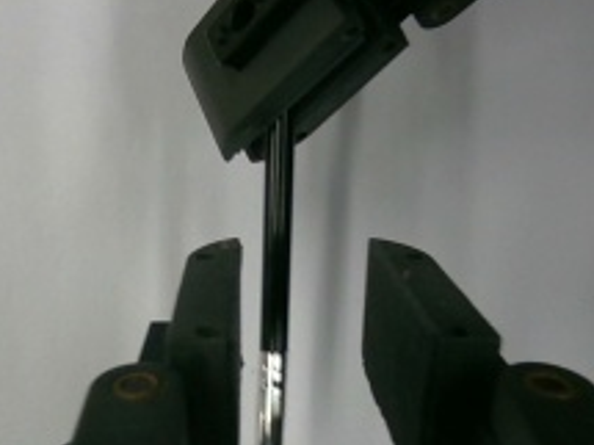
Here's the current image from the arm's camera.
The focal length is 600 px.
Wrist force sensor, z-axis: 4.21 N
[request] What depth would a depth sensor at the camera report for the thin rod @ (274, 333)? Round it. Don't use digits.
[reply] eleven centimetres
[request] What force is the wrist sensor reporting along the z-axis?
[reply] 4.21 N
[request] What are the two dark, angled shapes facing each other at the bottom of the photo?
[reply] gripper fingers
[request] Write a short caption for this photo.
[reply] A thin, shiny rod extends down from a dark device into the gap between a gripper's open fingers.
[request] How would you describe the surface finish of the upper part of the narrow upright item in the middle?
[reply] smooth and glossy
